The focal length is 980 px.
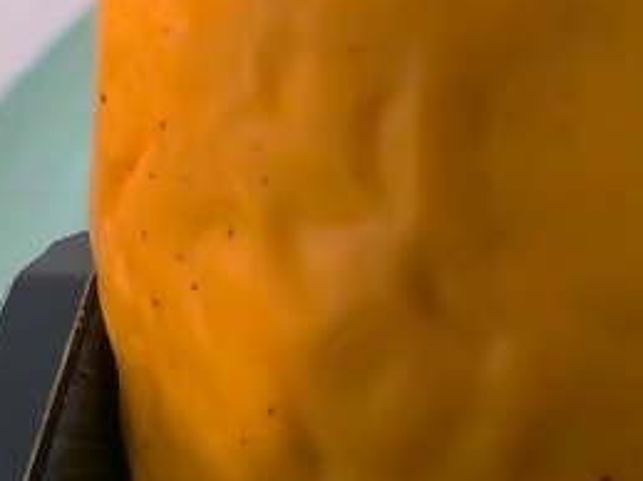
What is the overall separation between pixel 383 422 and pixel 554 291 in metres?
0.012

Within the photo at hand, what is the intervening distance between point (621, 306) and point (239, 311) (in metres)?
0.022

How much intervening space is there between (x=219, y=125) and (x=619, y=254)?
0.079 ft

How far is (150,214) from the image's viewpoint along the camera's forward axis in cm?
6.2

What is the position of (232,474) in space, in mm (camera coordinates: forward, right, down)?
(61, -6, 14)

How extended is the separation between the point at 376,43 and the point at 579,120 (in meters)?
0.012

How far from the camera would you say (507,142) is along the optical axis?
0.054m

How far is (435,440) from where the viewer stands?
5.7 centimetres

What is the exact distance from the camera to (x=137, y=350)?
0.213 ft

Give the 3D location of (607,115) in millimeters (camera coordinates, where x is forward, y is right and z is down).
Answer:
(55, 16, -7)

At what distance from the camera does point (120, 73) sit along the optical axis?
0.208 feet

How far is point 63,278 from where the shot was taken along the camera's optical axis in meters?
0.075

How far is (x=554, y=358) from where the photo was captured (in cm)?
5.7

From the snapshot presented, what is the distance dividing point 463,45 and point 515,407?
2.1 centimetres

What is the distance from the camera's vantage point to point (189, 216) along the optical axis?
2.37 inches

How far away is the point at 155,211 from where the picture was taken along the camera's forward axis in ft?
0.203

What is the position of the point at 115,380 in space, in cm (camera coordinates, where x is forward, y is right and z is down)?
(7.2, -1.5, 1.0)
